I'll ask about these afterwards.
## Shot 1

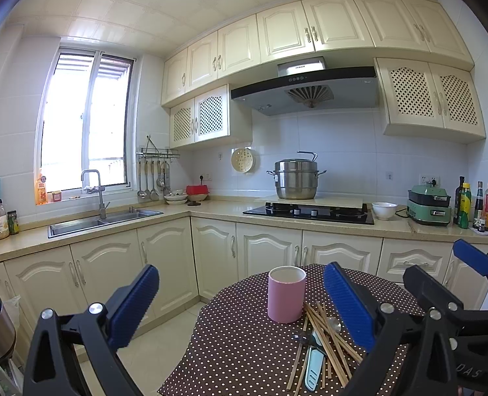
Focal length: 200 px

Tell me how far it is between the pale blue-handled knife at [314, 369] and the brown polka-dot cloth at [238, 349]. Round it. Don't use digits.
six inches
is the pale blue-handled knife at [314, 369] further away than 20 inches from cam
no
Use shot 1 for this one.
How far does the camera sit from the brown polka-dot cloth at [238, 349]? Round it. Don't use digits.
twelve inches
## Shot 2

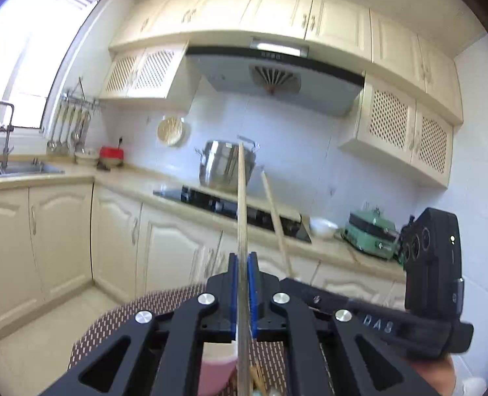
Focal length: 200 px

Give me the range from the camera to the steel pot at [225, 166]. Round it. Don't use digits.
thirty-nine inches
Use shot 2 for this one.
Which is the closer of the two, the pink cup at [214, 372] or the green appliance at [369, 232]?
the pink cup
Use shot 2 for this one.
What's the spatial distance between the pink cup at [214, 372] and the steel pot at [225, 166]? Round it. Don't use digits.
thirty-five inches
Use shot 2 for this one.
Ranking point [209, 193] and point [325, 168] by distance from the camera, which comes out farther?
point [325, 168]
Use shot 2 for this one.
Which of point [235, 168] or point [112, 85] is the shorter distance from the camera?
point [235, 168]
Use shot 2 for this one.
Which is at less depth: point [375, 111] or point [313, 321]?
point [313, 321]
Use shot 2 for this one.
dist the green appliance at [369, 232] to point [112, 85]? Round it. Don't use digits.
seventy-eight inches
